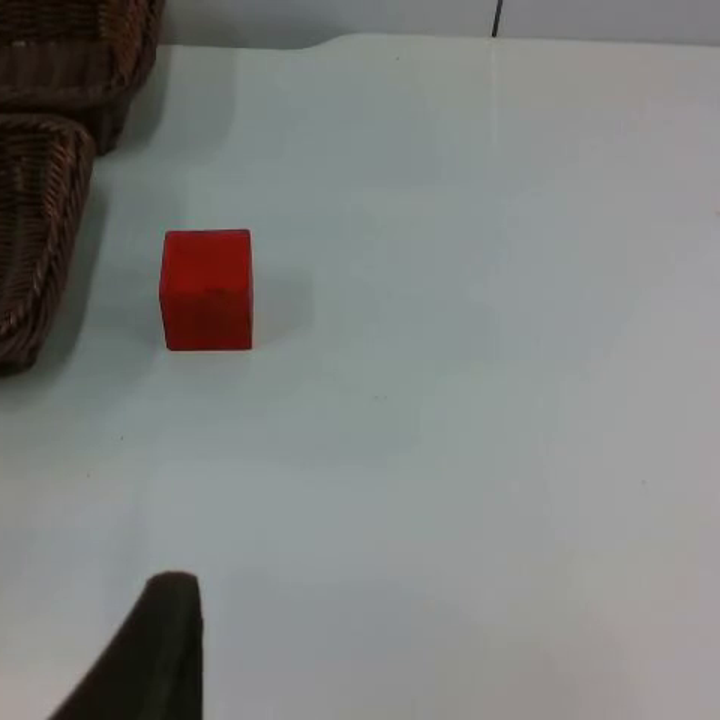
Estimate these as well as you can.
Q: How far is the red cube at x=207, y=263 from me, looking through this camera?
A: 494 mm
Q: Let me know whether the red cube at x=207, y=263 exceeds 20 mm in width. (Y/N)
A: Y
